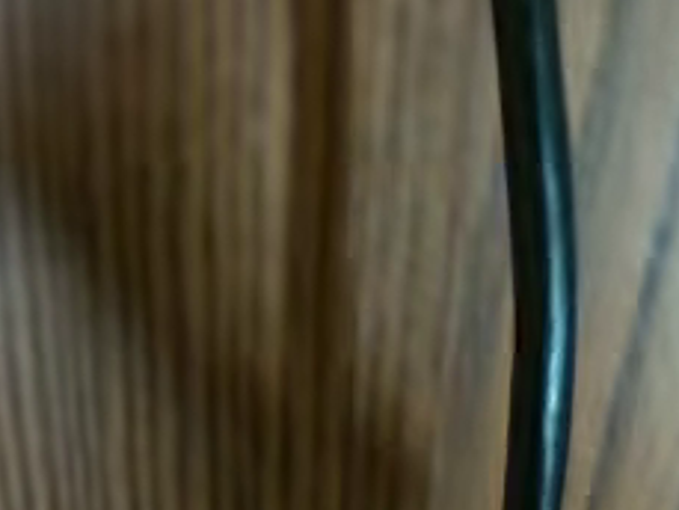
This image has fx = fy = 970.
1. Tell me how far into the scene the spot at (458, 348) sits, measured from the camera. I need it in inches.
The distance between the lens and the spot at (458, 348) is 4.2 inches.
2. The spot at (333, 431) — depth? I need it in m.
The camera sees the spot at (333, 431) at a depth of 0.110 metres.
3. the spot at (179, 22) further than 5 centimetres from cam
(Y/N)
Y
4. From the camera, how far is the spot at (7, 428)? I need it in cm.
The spot at (7, 428) is at a depth of 11.2 centimetres.
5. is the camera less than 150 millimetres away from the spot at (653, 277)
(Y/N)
Y
